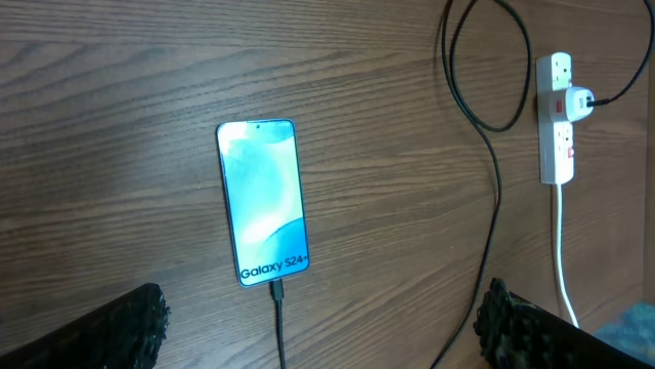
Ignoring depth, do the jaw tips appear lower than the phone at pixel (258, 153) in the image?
Yes.
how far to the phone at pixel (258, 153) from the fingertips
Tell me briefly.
That's about 9.5 in.
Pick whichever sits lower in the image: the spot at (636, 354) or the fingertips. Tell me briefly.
The spot at (636, 354) is lower in the image.
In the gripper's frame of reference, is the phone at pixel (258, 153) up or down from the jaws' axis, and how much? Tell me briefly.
It's 1.6 in down in the gripper's frame.
